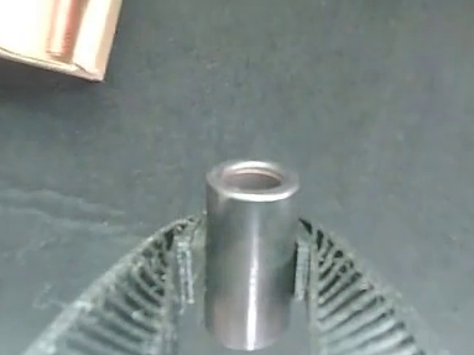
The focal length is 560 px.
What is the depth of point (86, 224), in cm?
23.5
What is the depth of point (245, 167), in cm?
12.1
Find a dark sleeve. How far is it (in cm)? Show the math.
Pixel: (251, 239)
Endpoints: (247, 350), (253, 161)
Span in the image = √((253 - 247)² + (350 - 161)²) = 189 px
Physical span ≈ 4.0 cm
Distance = focal length · physical span / span in the image = 560 · 4.0 / 189 = 11.9 cm
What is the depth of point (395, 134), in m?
0.257
